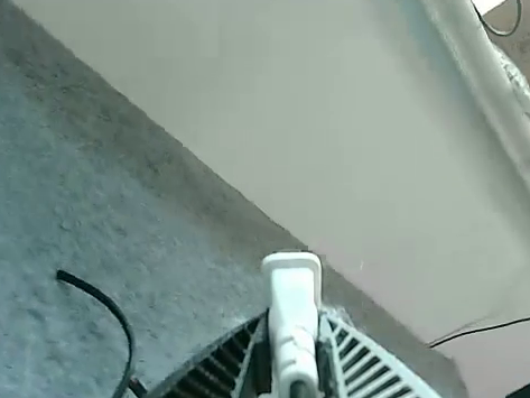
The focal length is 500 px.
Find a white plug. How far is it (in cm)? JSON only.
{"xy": [291, 281], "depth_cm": 13.4}
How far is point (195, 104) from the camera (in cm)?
45.2
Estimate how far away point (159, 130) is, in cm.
45.7
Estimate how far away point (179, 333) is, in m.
0.328
